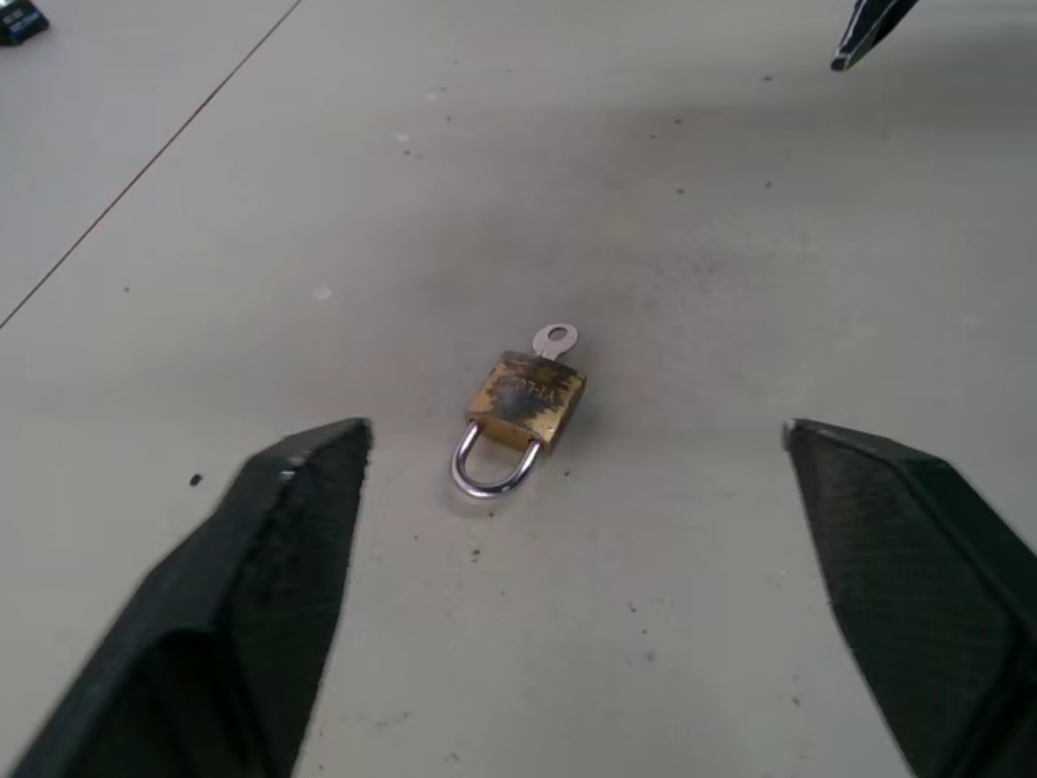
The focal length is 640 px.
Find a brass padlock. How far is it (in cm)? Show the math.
Location: (524, 406)
Edge pixels: (483, 384), (560, 436)
Span in the image = sqrt((560 - 483)^2 + (436 - 384)^2) = 93 px
Physical span ≈ 2.4 cm
Depth = focal length * physical span / span in the image = 640 * 2.4 / 93 = 16.5 cm
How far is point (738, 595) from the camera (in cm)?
13.1
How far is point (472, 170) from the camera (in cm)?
23.4
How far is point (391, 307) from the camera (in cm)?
19.3
